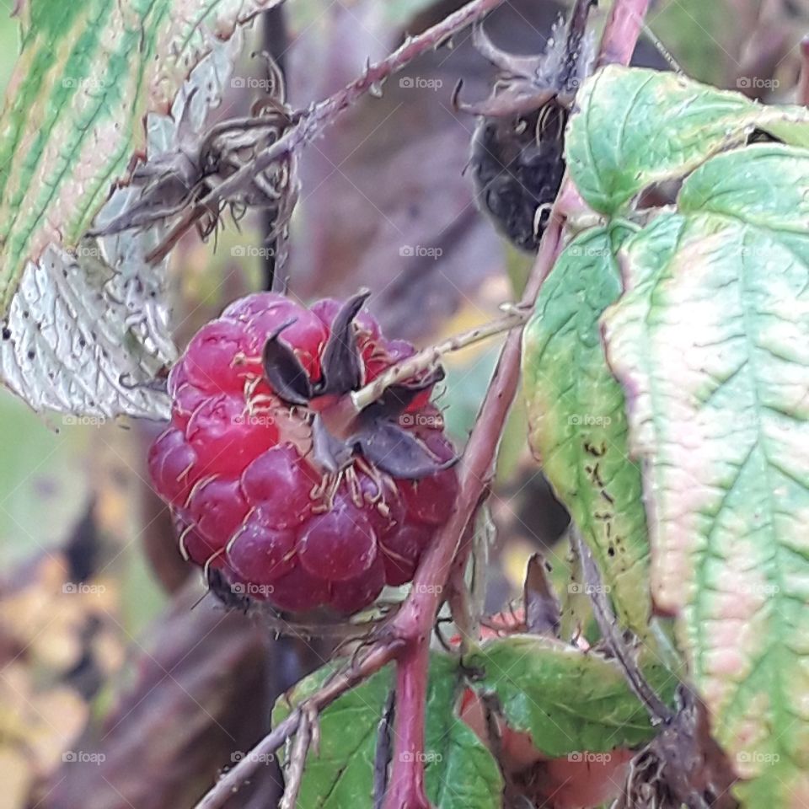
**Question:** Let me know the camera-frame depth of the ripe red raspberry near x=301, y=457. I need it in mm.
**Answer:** Around 90 mm.

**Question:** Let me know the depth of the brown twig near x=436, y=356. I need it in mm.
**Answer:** Around 82 mm.

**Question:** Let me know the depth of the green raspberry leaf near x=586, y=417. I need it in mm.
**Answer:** Around 74 mm.

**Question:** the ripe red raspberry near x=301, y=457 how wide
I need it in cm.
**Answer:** Around 1.8 cm.

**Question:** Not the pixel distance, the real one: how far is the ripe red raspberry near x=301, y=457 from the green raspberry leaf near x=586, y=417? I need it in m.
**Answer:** Around 0.022 m.

